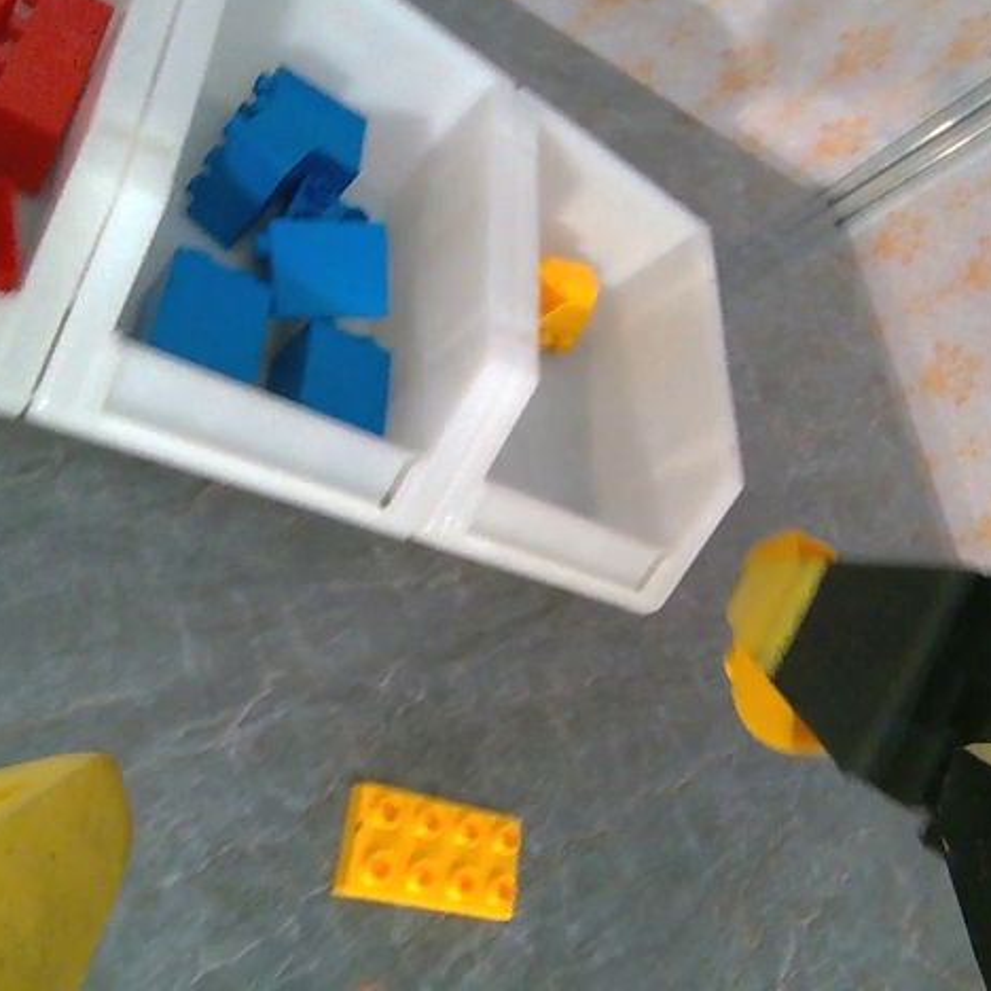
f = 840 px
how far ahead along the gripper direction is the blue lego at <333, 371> 19.5 centimetres
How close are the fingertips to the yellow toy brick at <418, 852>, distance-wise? 19.0 centimetres
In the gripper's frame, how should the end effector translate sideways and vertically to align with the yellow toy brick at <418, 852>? 3.5 centimetres to the left, then 14.7 centimetres down
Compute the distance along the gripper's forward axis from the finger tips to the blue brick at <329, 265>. 21.3 centimetres
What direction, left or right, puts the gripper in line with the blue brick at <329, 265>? Left
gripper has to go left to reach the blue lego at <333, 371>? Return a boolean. True
